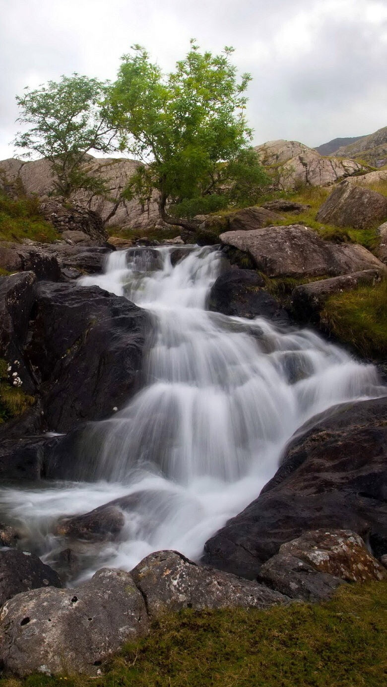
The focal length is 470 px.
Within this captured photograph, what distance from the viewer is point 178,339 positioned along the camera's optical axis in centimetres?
1062

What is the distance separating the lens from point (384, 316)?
34.1 ft

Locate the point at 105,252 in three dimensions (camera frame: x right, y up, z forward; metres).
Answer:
(-3.26, 3.37, 17.45)

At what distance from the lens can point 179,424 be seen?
27.0 ft

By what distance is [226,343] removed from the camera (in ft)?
34.3

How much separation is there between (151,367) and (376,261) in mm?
8003

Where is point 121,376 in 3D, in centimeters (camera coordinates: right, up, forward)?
(-139, -63, 905)

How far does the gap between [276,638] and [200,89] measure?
2390 centimetres

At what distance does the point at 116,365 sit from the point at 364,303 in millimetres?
5866

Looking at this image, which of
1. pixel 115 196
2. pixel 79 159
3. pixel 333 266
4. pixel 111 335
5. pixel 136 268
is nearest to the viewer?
pixel 111 335

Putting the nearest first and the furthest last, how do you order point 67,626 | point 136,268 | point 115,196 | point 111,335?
1. point 67,626
2. point 111,335
3. point 136,268
4. point 115,196

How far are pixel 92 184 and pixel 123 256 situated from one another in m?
13.1

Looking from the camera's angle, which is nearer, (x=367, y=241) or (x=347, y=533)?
(x=347, y=533)

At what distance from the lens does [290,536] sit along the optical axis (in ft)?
16.1

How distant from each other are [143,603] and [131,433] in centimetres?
468

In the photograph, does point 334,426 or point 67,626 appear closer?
point 67,626

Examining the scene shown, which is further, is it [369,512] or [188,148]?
[188,148]

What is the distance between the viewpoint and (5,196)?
23.0m

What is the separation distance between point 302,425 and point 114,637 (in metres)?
5.23

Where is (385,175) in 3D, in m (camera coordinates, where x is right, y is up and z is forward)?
(9.28, 8.10, 22.70)

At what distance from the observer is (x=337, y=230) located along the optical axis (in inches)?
590

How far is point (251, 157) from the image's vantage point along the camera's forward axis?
22906mm

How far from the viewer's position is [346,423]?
668 centimetres
